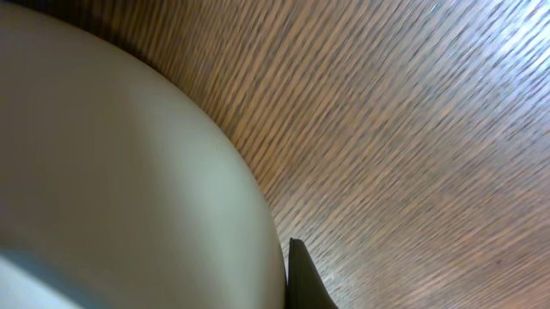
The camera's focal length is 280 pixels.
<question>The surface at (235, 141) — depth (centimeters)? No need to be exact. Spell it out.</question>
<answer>ten centimetres</answer>
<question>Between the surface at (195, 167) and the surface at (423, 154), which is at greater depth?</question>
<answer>the surface at (423, 154)</answer>
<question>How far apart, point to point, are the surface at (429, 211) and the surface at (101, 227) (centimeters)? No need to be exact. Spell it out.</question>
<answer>ten centimetres</answer>
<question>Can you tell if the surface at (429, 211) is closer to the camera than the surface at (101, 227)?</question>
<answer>no</answer>
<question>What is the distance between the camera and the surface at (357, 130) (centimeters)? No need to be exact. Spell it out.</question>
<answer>nine centimetres</answer>
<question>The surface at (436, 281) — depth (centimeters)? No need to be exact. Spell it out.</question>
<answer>twelve centimetres</answer>
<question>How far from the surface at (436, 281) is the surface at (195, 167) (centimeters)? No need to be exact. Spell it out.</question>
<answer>twelve centimetres</answer>
